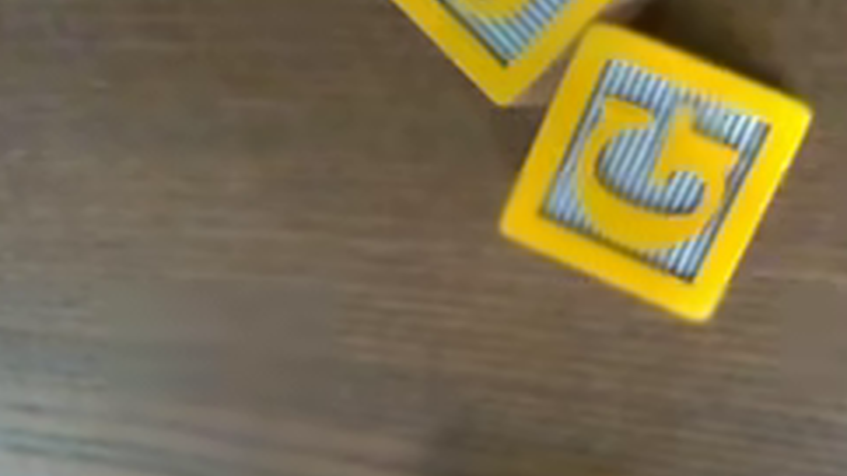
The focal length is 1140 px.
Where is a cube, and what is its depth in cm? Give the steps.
Location: (663, 148)
Opposite edges: (604, 282), (703, 65)
Apparent size = sqrt((703 - 604)^2 + (282 - 65)^2) = 239 px
True size ≈ 3.0 cm
Depth = focal length * true size / apparent size = 1140 * 3.0 / 239 = 14.3 cm
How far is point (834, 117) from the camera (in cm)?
16.4
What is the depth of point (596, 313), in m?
0.182
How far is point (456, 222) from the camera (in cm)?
18.7
